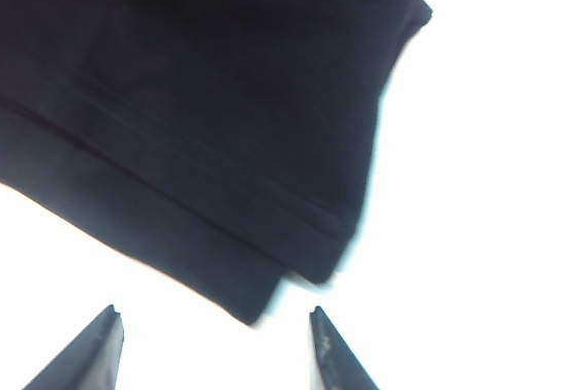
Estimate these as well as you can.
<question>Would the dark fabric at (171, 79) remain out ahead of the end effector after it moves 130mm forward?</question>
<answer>Nope.</answer>
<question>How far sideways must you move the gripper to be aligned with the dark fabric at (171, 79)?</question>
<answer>From here, 2.5cm to the left.</answer>
